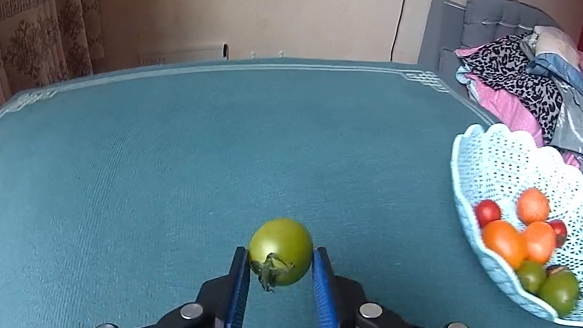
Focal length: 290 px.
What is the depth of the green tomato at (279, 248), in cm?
12.1
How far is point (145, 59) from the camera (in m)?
1.19
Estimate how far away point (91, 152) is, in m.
0.23
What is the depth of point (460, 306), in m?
0.16
